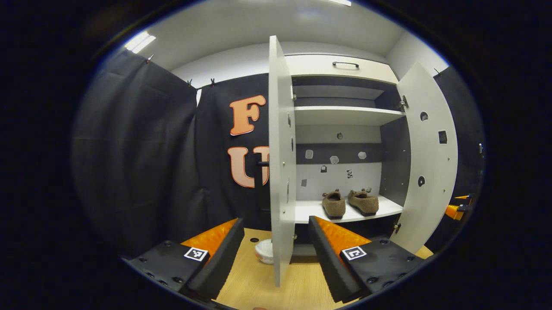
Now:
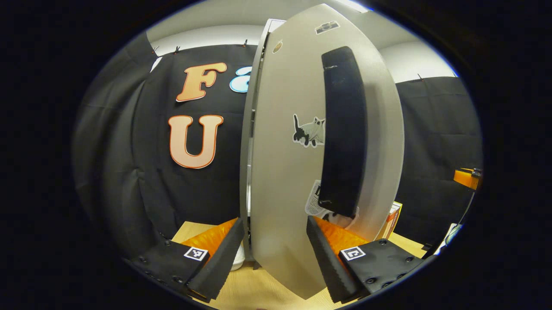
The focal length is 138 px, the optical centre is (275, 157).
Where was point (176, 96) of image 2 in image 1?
[229, 130]
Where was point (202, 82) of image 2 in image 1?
[249, 117]
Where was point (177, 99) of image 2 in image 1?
[231, 133]
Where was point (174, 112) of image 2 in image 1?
[231, 144]
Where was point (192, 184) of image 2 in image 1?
[251, 199]
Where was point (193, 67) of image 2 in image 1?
[236, 101]
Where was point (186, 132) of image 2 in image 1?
[244, 160]
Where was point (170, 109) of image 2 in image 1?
[227, 141]
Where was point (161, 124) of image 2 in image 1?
[221, 154]
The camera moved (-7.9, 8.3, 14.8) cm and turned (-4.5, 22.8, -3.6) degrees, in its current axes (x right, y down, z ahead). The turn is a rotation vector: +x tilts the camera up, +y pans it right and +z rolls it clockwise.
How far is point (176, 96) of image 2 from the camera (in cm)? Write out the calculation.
Same point in image 1: (229, 130)
Lens distortion: too large to triangulate
Estimated depth ≈ 58.3 cm
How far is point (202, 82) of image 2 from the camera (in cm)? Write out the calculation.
Same point in image 1: (249, 117)
Lens distortion: too large to triangulate
Estimated depth ≈ 61.4 cm
